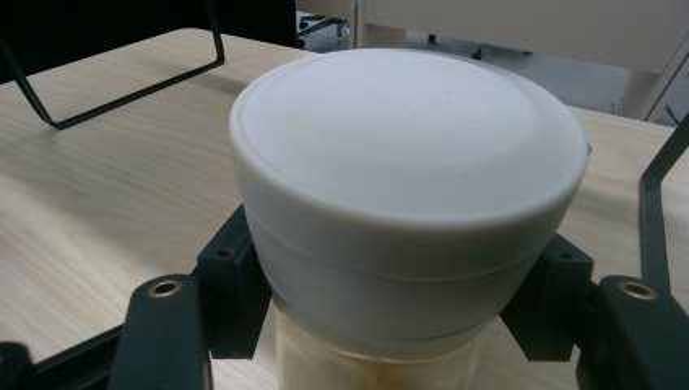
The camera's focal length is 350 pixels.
Please report the distance between the lens and point (44, 213).
A) 0.557 metres
B) 0.270 metres
Answer: B
How far does the camera sit from point (507, 166)?
A) 0.059 metres
B) 0.112 metres
Answer: A
Check whether the distance from the camera to point (174, 303) is below 0.13 metres.
A) No
B) Yes
Answer: B
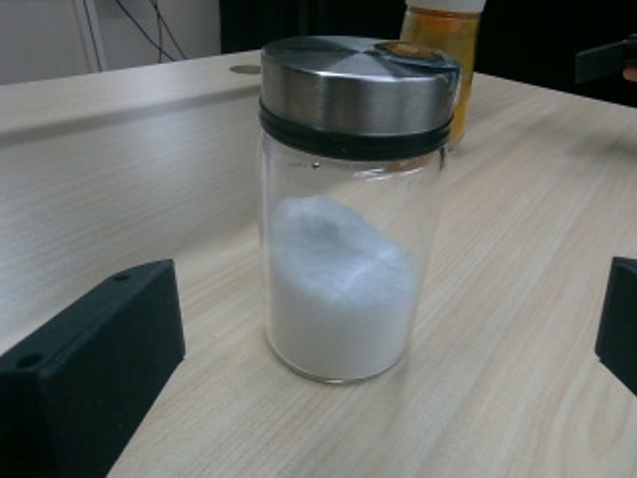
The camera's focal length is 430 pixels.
Please report the distance between the lens and point (283, 208).
A) 0.150 metres
B) 0.328 metres
C) 0.716 metres
Answer: A
How far does the camera sit from point (419, 245)?
A) 0.076 metres
B) 0.159 metres
C) 0.333 metres
Answer: B
Check whether the distance from the camera to point (434, 371) is below 0.5 metres.
A) Yes
B) No
Answer: A
